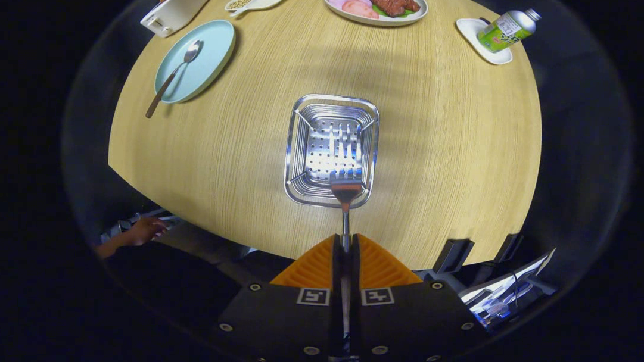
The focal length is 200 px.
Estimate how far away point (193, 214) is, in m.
0.272
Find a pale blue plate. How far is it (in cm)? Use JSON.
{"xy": [211, 63], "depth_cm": 24.6}
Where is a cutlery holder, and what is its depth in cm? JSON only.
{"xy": [301, 141], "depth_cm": 25.8}
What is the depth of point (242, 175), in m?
0.266
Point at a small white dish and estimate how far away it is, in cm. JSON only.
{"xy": [474, 34], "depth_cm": 25.5}
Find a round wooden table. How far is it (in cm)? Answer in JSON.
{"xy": [449, 132], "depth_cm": 25.8}
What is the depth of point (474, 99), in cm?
25.7
